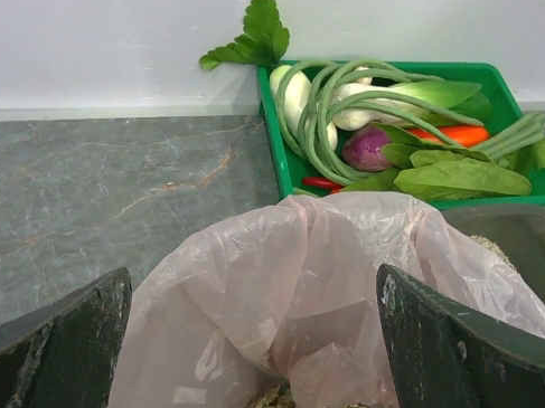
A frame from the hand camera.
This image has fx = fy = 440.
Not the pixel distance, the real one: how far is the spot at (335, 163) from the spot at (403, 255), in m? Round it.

0.30 meters.

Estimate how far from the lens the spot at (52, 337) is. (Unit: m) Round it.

0.09 meters.

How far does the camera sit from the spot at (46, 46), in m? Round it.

0.52 meters.

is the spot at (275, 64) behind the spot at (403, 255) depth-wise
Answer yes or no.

Yes.

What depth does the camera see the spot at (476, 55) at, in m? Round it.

0.66 meters.

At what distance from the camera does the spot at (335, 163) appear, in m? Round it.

0.52 meters.

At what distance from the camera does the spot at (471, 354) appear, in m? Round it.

0.09 meters.

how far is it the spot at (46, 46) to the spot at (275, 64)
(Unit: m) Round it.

0.28 meters.

